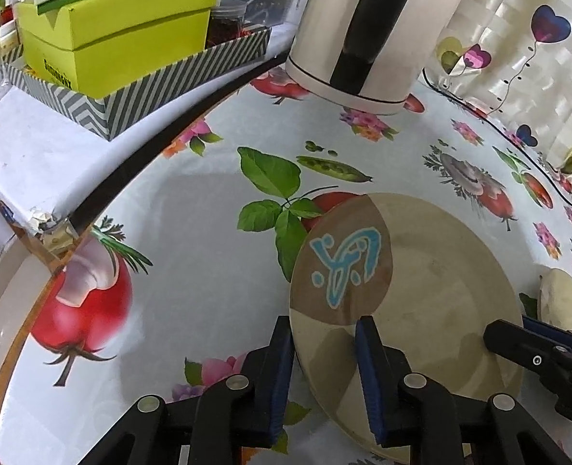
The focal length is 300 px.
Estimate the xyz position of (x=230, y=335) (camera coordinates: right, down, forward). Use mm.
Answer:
(-27, 47, 130)

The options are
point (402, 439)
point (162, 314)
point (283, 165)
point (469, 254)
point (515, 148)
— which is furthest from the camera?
point (515, 148)

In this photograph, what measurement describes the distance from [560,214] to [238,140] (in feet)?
1.46

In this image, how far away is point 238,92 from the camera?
0.24 metres

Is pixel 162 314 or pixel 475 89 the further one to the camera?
pixel 475 89

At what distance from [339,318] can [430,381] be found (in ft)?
0.19

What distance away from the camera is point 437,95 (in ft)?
1.25

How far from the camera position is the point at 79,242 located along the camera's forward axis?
0.14 metres

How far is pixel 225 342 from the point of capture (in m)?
0.13

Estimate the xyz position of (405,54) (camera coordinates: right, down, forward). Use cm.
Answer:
(10.5, -17.0, 22.5)

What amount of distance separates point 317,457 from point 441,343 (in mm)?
85

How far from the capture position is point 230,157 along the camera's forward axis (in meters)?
0.19

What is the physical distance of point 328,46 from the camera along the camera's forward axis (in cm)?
23.2

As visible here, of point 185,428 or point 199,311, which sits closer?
point 185,428

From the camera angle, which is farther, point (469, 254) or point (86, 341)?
point (469, 254)

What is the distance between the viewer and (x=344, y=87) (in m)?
0.25

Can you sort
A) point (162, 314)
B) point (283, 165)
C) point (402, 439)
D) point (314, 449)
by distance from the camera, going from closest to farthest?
point (402, 439), point (314, 449), point (162, 314), point (283, 165)

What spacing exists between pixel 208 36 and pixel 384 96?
196mm

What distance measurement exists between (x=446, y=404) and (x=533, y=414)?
169 mm

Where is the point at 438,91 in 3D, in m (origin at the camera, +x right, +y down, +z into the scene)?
(0.235, -0.232, 0.390)

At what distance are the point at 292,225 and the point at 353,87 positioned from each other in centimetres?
16.4

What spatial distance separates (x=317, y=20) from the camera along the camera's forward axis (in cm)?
22.6

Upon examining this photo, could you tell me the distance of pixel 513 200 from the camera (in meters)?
0.26
